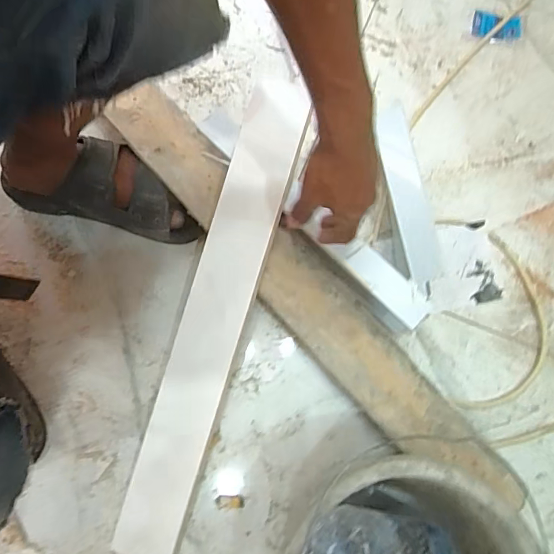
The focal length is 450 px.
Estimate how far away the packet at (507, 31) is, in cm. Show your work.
Opposite edges: (471, 22), (521, 31)
Physical span ≈ 7.6 cm
Apparent span = √((521 − 471)² + (31 − 22)²) = 51 px
Distance = focal length × physical span / apparent span = 450 × 7.6 / 51 = 67.1 cm
